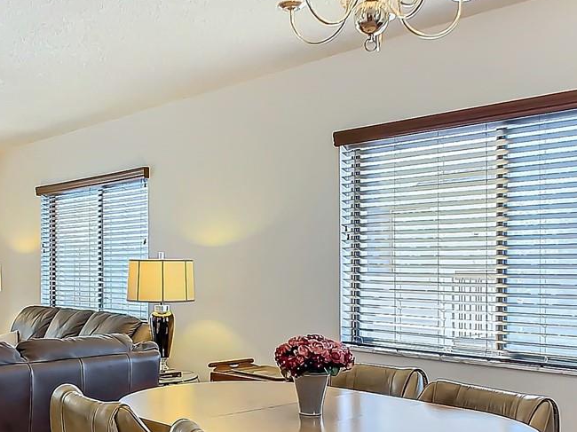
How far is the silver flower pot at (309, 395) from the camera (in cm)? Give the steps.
Endpoints: (311, 373), (311, 417)
True size ≈ 14.6 cm
Size in pixels = 417 - 373 = 44 px
Focal length ≈ 760 px
Distance from the camera = focal length × true size / size in pixels = 760 × 14.6 / 44 = 252.2 cm
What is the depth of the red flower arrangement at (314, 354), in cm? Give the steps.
Endpoints: (274, 359), (352, 352)
True size ≈ 26.2 cm
Size in pixels = √((352 - 274)² + (359 - 352)²) = 78 px
Distance from the camera = focal length × true size / size in pixels = 760 × 26.2 / 78 = 255.3 cm
